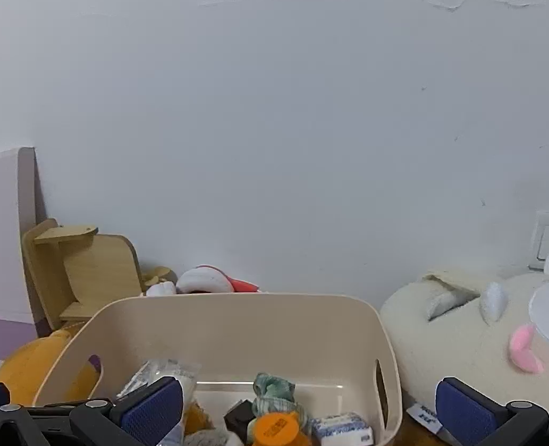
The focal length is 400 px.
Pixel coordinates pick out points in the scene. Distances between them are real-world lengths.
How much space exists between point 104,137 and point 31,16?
10.86 inches

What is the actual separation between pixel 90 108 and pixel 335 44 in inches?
14.19

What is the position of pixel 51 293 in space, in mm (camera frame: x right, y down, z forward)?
(-376, 101, 583)

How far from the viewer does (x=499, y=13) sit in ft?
1.29

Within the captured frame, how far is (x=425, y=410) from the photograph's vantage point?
0.31m

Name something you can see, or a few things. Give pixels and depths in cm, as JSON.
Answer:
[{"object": "green cloth", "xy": [271, 387], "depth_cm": 34.6}, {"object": "small white-blue box", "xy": [343, 430], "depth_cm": 30.7}, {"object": "beige plastic bin", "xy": [237, 321], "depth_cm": 41.1}, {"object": "cream sheep plush", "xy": [529, 337], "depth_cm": 25.1}, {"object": "orange-capped jar", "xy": [277, 430], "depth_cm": 27.2}]

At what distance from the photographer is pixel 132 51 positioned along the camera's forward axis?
0.50m

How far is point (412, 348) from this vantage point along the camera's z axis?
34.4 cm

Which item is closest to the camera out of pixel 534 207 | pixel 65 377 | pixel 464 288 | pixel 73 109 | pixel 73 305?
pixel 65 377

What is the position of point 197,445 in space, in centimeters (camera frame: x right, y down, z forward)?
(-6.1, 16.0, 25.7)

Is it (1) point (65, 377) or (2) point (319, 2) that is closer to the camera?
(1) point (65, 377)

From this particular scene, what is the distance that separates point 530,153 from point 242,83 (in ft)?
1.27

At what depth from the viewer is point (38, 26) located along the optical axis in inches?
20.11

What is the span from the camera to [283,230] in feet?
1.80

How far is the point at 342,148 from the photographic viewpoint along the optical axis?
0.50 m

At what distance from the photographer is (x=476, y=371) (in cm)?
27.8

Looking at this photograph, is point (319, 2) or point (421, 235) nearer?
point (319, 2)

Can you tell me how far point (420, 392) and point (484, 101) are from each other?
1.181ft
